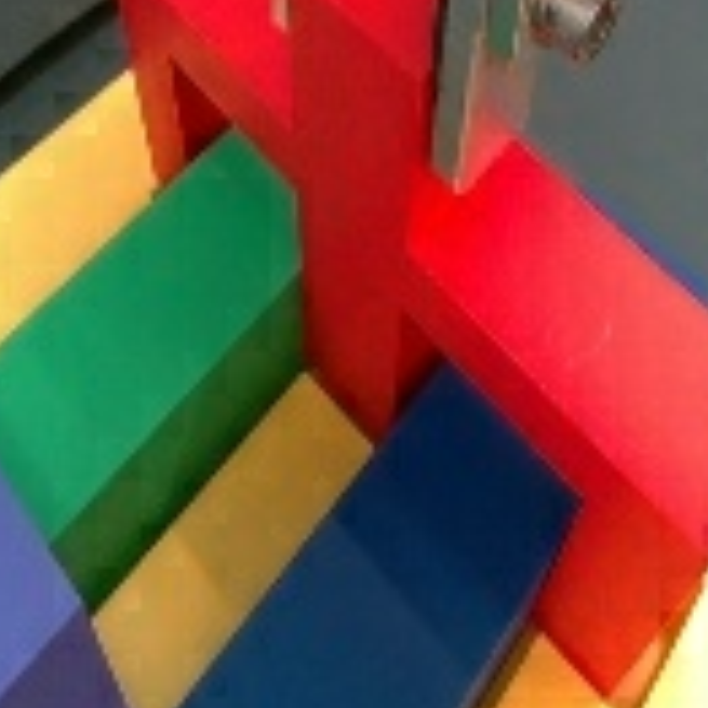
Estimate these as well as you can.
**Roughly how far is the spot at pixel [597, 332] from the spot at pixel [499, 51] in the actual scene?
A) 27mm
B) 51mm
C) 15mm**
B

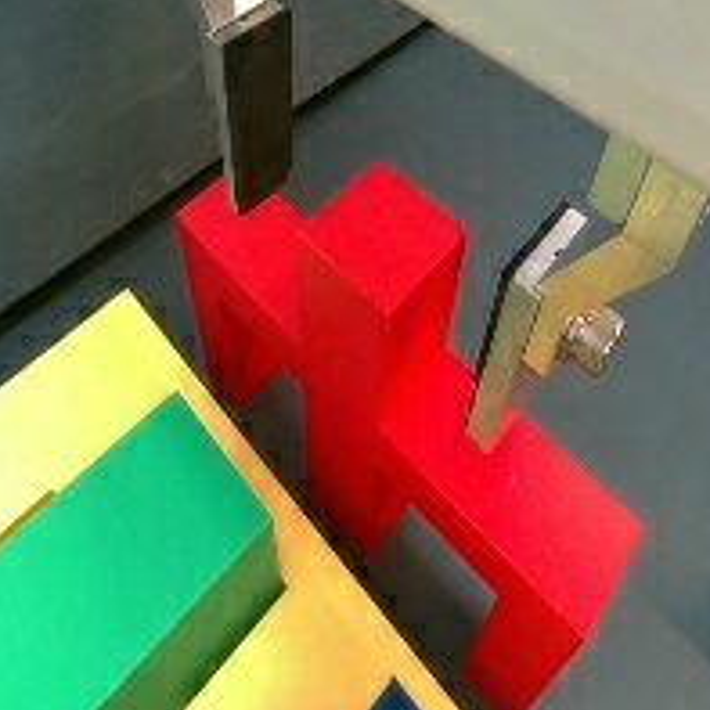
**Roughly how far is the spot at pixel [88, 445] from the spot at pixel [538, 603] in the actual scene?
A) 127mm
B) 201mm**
A

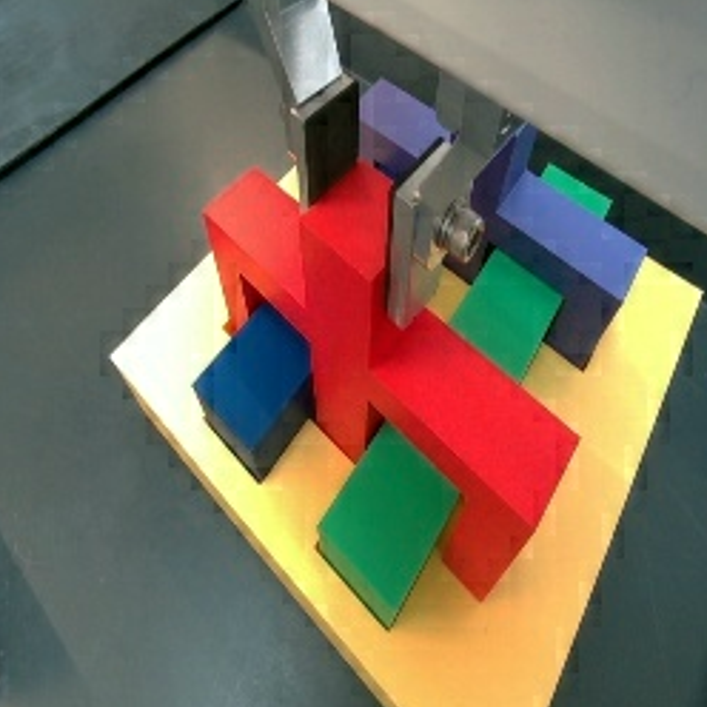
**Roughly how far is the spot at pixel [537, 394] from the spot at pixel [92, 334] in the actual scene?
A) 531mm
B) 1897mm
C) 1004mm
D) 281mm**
D

